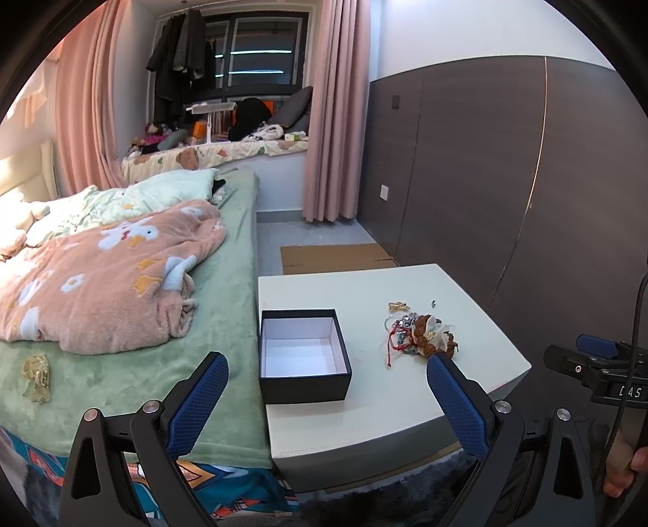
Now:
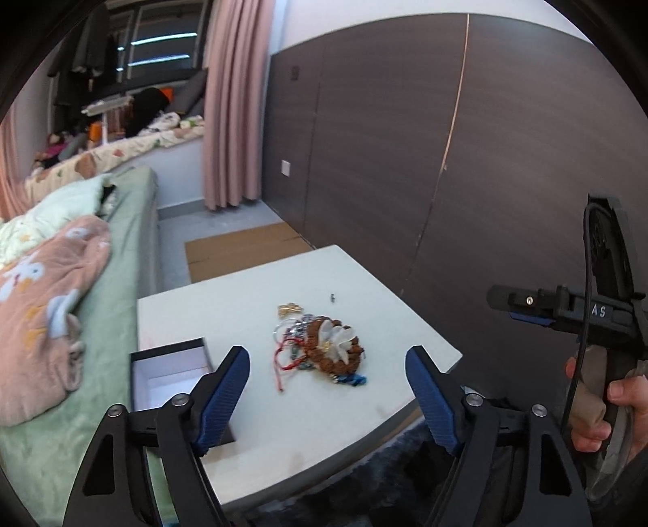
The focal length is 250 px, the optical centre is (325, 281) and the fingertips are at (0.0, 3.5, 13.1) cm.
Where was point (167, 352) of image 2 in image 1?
[296, 317]
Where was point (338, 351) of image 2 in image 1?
[441, 339]
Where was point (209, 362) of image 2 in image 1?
[338, 331]
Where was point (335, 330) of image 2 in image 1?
[437, 325]
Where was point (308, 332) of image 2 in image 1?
[416, 323]
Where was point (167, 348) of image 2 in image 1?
[298, 312]
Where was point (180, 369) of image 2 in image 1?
[300, 336]
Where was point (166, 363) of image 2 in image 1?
[291, 327]
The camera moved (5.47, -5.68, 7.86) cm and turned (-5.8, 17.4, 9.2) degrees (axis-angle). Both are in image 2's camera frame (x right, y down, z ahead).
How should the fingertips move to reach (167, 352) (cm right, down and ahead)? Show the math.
Match in image 1: (296, 317)
Lens distortion: too large to triangulate
Depth ≈ 25.0 cm
Right of the camera ≈ -19.2 cm
Down from the camera ≈ 8.6 cm
Offset = (right, down, depth) − fingertips = (-19.2, 8.6, 25.0) − (0.0, 3.5, 13.1) = (-19.2, 5.1, 11.9) cm
Between the fingers? no
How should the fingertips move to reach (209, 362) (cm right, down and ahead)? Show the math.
Match in image 1: (338, 331)
Lens distortion: too large to triangulate
Depth ≈ 25.5 cm
Right of the camera ≈ -13.4 cm
Down from the camera ≈ 9.3 cm
Offset = (right, down, depth) − fingertips = (-13.4, 9.3, 25.5) − (0.0, 3.5, 13.1) = (-13.4, 5.8, 12.4) cm
Between the fingers? no
